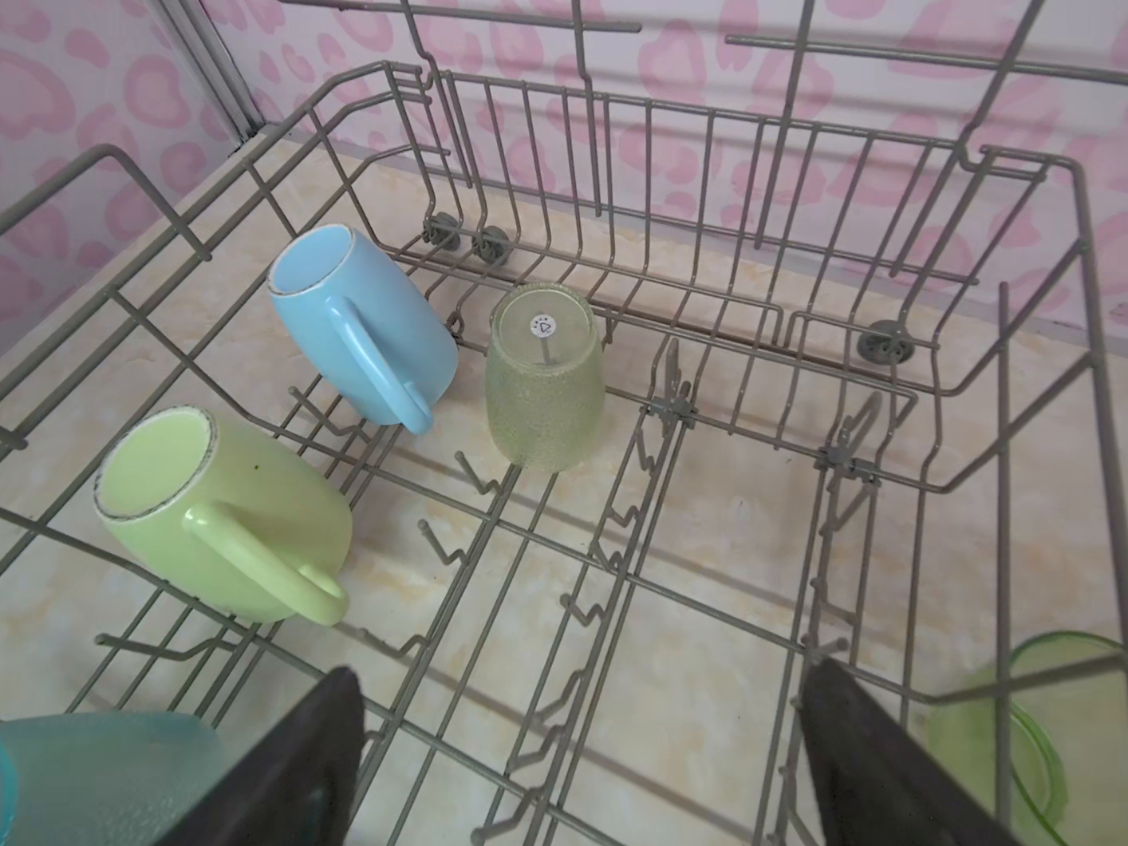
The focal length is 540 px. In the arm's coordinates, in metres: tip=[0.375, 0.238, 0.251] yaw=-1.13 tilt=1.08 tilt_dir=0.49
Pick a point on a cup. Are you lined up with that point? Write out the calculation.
Cup: at (546, 392)
Spot straight below the gripper: (613, 762)
Gap right in the image ≈ -0.024 m
Gap up in the image ≈ 0.144 m
Image right, in the arm's axes = (cos(yaw), sin(yaw)) = (cos(-1.13), sin(-1.13)) = (0.427, -0.904)
Image up, in the arm's axes = (-sin(yaw), cos(yaw)) = (0.904, 0.427)
Move = gap right × image right + gap up × image up = -0.024 × (0.427, -0.904) + 0.144 × (0.904, 0.427) = (0.120, 0.083) m
Goal = tip + move = (0.375, 0.238) + (0.120, 0.083) = (0.495, 0.321) m
Length of the move = √(0.120² + 0.083²) = 0.146 m
Lined up (within 0.02 m)? 0.146 ≥ 0.02, so no
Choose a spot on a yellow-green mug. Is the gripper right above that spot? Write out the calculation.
Yellow-green mug: at (226, 515)
Spot straight below the gripper: (613, 762)
Gap right in the image ≈ -0.165 m
Gap up in the image ≈ 0.083 m
Image right, in the arm's axes = (cos(yaw), sin(yaw)) = (cos(-1.13), sin(-1.13)) = (0.427, -0.904)
Image up, in the arm's axes = (-sin(yaw), cos(yaw)) = (0.904, 0.427)
Move = gap right × image right + gap up × image up = -0.165 × (0.427, -0.904) + 0.083 × (0.904, 0.427) = (0.005, 0.185) m
Goal = tip + move = (0.375, 0.238) + (0.005, 0.185) = (0.380, 0.423) m
Length of the move = √(0.005² + 0.185²) = 0.185 m
Lined up (within 0.02 m)? 0.185 ≥ 0.02, so no
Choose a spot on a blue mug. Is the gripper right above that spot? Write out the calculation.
Blue mug: at (370, 335)
Spot straight below the gripper: (613, 762)
Gap right in the image ≈ -0.129 m
Gap up in the image ≈ 0.193 m
Image right, in the arm's axes = (cos(yaw), sin(yaw)) = (cos(-1.13), sin(-1.13)) = (0.427, -0.904)
Image up, in the arm's axes = (-sin(yaw), cos(yaw)) = (0.904, 0.427)
Move = gap right × image right + gap up × image up = -0.129 × (0.427, -0.904) + 0.193 × (0.904, 0.427) = (0.119, 0.199) m
Goal = tip + move = (0.375, 0.238) + (0.119, 0.199) = (0.494, 0.437) m
Length of the move = √(0.119² + 0.199²) = 0.232 m
Lined up (within 0.02 m)? 0.232 ≥ 0.02, so no
